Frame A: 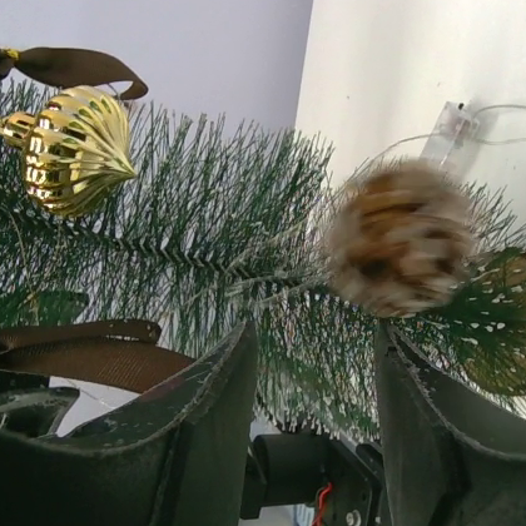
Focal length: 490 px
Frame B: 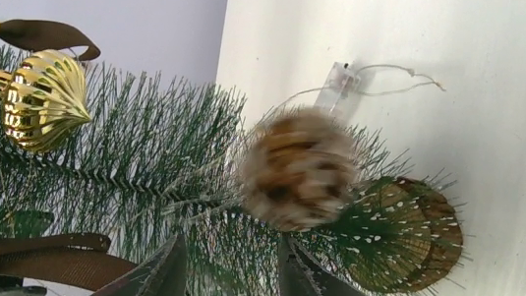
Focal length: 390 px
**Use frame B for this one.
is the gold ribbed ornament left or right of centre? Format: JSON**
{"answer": "left"}

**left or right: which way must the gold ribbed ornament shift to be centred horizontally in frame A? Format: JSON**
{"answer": "right"}

